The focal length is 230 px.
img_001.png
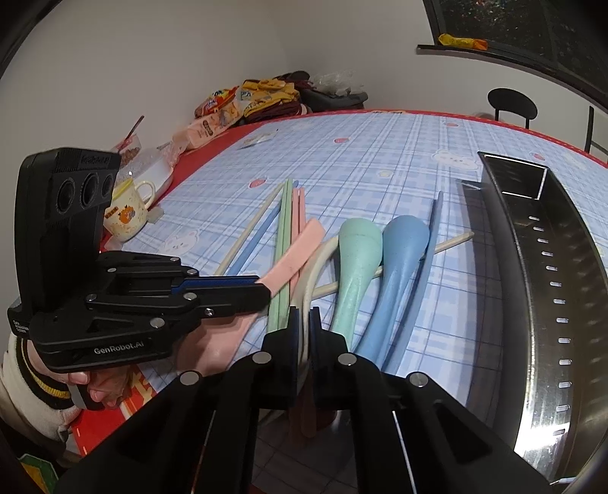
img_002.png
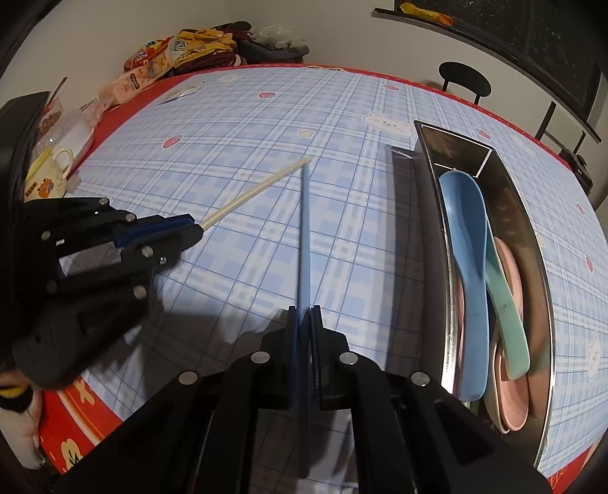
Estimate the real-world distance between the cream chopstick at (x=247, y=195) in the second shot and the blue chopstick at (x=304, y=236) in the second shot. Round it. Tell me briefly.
Looks like 6 cm.
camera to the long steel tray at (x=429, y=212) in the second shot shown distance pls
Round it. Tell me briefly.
Roughly 14 cm from the viewpoint.
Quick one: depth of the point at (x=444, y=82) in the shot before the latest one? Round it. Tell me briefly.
About 74 cm from the camera.
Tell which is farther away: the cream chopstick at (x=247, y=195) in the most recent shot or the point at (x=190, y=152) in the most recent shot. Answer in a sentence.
The point at (x=190, y=152) in the most recent shot is the more distant one.
